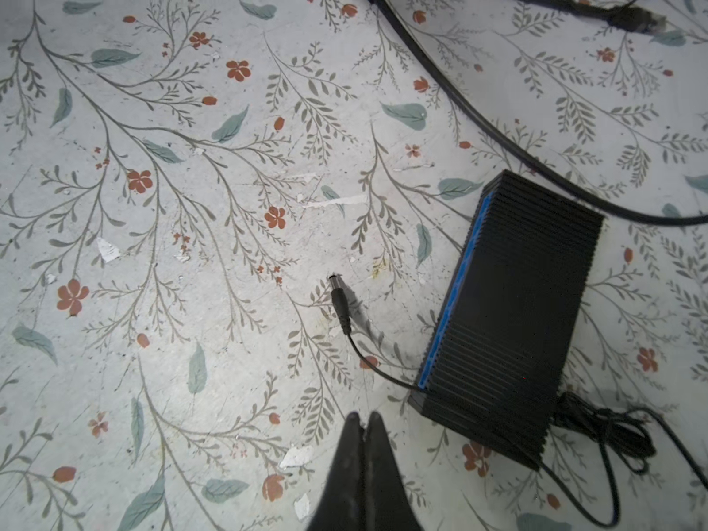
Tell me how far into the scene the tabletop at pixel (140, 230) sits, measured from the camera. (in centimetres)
Close to 18.8 cm.
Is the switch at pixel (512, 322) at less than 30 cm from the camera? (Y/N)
Y.
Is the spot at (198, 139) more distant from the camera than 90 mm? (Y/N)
Y.
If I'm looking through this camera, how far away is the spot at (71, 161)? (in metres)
Roughly 0.194 m from the viewpoint.
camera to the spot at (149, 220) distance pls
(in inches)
It's roughly 7.5 in from the lens.
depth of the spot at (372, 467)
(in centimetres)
Looks like 7.1 cm.
